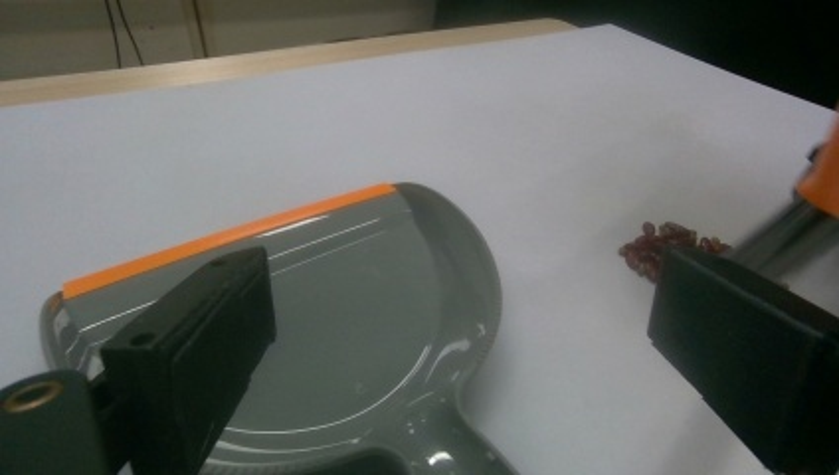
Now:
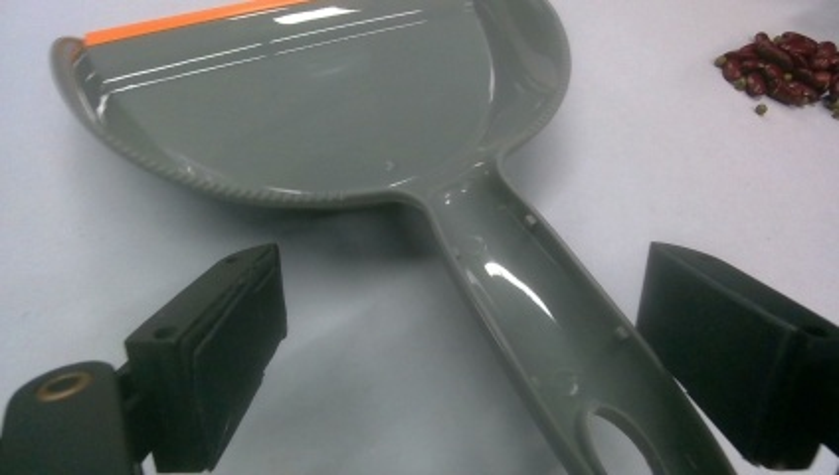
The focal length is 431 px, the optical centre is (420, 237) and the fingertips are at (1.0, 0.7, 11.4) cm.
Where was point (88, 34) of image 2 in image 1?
[65, 285]
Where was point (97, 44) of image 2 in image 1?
[75, 296]
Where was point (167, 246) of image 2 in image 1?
out of view
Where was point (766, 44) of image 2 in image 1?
[655, 238]
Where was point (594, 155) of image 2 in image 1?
[532, 353]
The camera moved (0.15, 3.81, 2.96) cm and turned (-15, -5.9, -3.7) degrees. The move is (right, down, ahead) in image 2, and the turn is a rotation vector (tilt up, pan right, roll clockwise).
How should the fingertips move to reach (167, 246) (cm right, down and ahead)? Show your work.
Match in image 1: out of view, so can't triangulate
Depth by eye ~ 13.7 cm
Right of the camera = (x - centre x) * depth / focal length = (167 - 420) * 13.7 / 431 = -8.0 cm
Down from the camera = (y - centre y) * depth / focal length = (246 - 237) * 13.7 / 431 = 0.3 cm
From the fingertips = (right, down, depth) - fingertips = (-8.0, 0.3, 13.7) - (1.0, 0.7, 11.4) = (-9.0, -0.4, 2.3) cm
If I closed now, would that point be between the fingertips? no
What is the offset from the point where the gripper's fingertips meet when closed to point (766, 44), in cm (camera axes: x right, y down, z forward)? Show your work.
Match in image 1: (655, 238)
Lens distortion: small
Without the rotation = (655, 238) rotated by (15, 5.9, 3.7) degrees = (728, 137)
Shift in y = 137 - 44 = 93 px
Pixels from centre = 137 - 237 = -100 px
Depth = (focal length * move down - pixels from centre * move ahead) / shift = (431 * 3.81 - (-100) * 2.96) / 93 = (1642.11 - (-296)) / 93 = 1938.11 / 93 = 20.8 cm
Right of the camera ~ 16.9 cm
Down from the camera ~ -9.5 cm
From the fingertips = (right, down, depth) - fingertips = (16.9, -9.5, 20.8) - (1.0, 0.7, 11.4) = (15.9, -10.2, 9.4) cm
If I closed now, would that point be between the fingertips? no
